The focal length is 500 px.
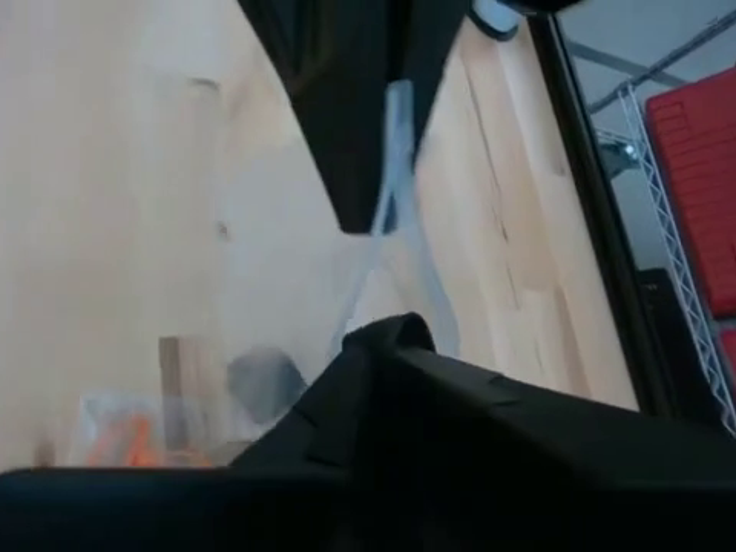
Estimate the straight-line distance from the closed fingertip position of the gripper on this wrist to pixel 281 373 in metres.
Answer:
0.16

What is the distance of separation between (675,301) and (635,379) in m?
0.42

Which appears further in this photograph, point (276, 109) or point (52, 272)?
point (276, 109)

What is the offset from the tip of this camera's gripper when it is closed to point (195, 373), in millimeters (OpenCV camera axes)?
(-88, 29, 131)

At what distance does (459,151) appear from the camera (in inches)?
15.31

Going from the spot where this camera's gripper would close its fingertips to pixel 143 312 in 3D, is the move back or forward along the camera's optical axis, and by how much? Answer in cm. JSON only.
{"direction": "forward", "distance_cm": 12.6}

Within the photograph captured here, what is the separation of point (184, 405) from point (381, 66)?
19.2 centimetres

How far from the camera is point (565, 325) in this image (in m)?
0.39

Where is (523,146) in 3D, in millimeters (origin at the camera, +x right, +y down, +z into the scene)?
(131, -110, 432)

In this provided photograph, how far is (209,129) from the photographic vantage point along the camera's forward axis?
11.14 inches

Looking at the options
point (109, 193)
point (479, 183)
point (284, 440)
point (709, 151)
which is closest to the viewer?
point (284, 440)

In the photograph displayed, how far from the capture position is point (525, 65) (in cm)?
47.0

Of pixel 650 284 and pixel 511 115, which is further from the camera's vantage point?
pixel 650 284

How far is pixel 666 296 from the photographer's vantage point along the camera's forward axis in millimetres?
751

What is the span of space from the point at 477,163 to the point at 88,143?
0.28m

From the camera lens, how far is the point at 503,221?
0.39 metres

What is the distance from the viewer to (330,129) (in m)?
0.11

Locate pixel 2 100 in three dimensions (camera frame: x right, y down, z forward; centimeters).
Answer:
(-18.0, -8.7, 22.9)

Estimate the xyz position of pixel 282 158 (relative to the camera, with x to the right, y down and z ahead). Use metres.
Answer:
(-0.053, -0.072, 0.303)

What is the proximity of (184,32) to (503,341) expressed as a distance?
289 mm

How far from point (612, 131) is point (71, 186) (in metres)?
1.40

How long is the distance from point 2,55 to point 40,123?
40mm

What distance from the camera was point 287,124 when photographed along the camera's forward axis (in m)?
0.31

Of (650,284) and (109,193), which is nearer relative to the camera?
(109,193)

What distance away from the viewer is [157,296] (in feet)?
0.79

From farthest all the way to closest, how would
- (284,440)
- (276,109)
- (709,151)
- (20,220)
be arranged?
(709,151)
(276,109)
(20,220)
(284,440)

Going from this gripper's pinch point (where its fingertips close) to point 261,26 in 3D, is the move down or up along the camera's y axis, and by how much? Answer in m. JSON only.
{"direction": "up", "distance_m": 0.078}
